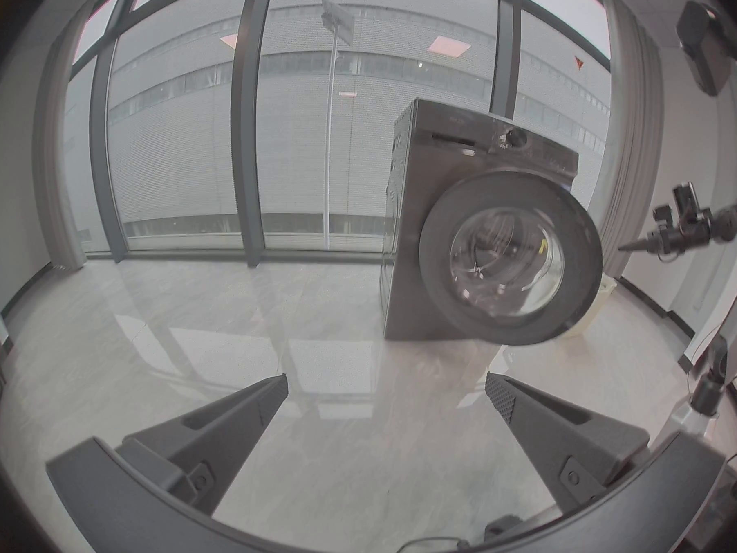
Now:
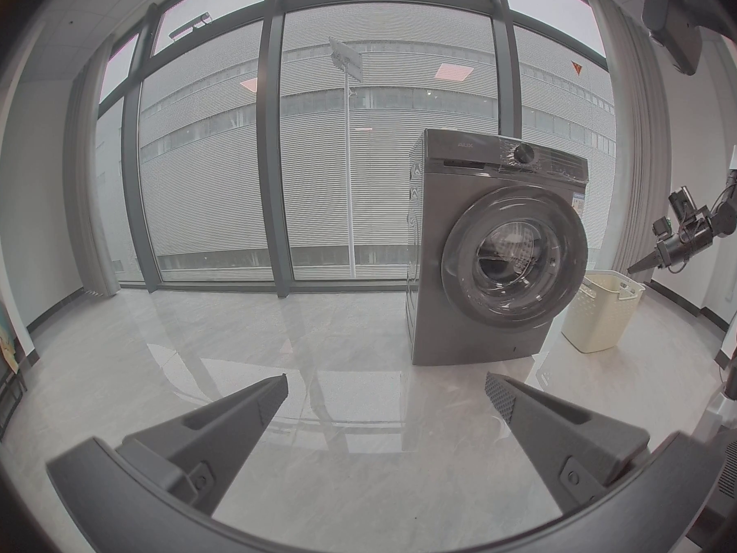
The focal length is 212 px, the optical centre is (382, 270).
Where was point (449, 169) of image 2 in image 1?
[437, 143]
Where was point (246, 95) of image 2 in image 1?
[226, 52]
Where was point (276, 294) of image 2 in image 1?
[246, 263]
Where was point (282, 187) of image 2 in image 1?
[256, 150]
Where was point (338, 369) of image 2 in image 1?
[309, 342]
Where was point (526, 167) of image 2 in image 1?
[517, 151]
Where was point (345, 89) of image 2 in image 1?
[332, 52]
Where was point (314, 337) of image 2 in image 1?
[285, 309]
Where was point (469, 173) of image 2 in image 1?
[458, 150]
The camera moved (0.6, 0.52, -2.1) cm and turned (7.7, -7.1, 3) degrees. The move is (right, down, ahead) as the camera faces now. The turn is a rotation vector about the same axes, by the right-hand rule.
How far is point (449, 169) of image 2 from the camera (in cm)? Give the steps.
In image 1: (437, 143)
Lens distortion: too large to triangulate
Estimated depth: about 52.5 cm
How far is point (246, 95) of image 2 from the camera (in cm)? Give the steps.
In image 1: (226, 52)
Lens distortion: too large to triangulate
Estimated depth: about 96.7 cm
